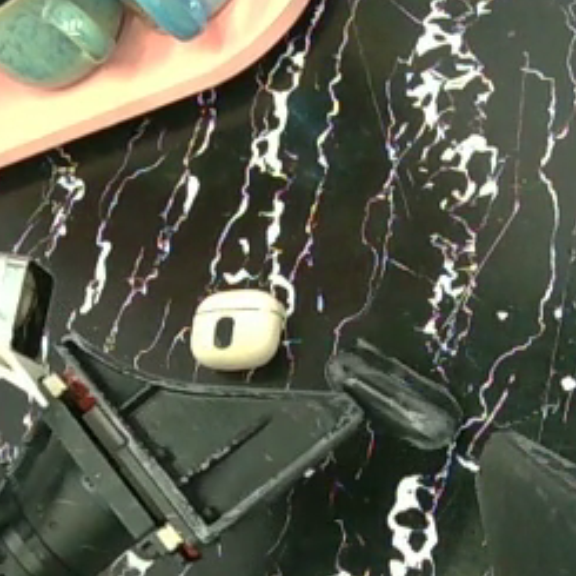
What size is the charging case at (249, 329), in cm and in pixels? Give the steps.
Real size ≈ 5.3 cm
Edge pixels: (191, 329), (283, 329)
Size in the image = 283 - 191 = 92 px
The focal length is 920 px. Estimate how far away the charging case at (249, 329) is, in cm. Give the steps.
Distance from the camera = focal length · real size / size in the image = 920 · 5.3 / 92 = 53.0 cm
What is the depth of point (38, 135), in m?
0.655
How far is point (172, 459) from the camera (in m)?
0.370
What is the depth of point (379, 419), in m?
0.434
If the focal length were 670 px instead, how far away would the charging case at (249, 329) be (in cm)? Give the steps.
Distance from the camera = focal length · real size / size in the image = 670 · 5.3 / 92 = 38.6 cm
